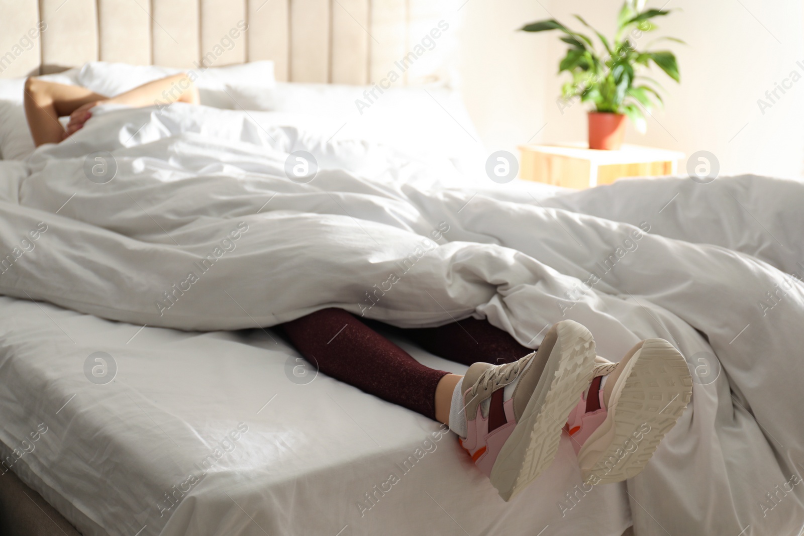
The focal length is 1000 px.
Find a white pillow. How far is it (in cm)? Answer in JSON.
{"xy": [200, 76], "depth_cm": 316.8}
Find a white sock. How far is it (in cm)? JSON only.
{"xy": [458, 411], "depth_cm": 145.5}
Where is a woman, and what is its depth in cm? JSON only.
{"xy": [498, 373], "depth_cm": 146.7}
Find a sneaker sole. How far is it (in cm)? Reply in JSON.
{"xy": [546, 411], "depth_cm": 135.4}
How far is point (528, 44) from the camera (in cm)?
433.1
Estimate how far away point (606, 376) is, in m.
1.49
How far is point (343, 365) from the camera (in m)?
1.57
